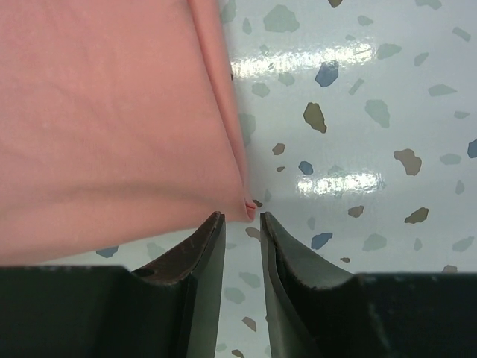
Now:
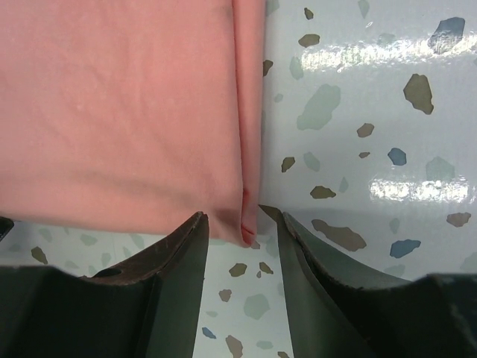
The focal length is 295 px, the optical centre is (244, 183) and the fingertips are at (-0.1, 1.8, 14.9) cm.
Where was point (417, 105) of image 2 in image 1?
[314, 126]
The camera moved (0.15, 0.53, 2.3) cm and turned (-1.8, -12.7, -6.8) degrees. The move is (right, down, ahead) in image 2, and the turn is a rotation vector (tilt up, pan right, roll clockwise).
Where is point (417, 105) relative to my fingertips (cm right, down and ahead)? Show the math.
Same point in image 1: (314, 126)
Lens distortion: small, but the parallax is too slight for a reliable depth
Estimated depth ≈ 13.9 cm
Right of the camera ≈ 8.3 cm
Down from the camera ≈ -3.7 cm
Offset = (right, down, depth) - fingertips = (8.3, -3.7, 13.9) - (-0.1, 1.8, 14.9) = (8.4, -5.5, -1.0) cm
Between the fingers? no
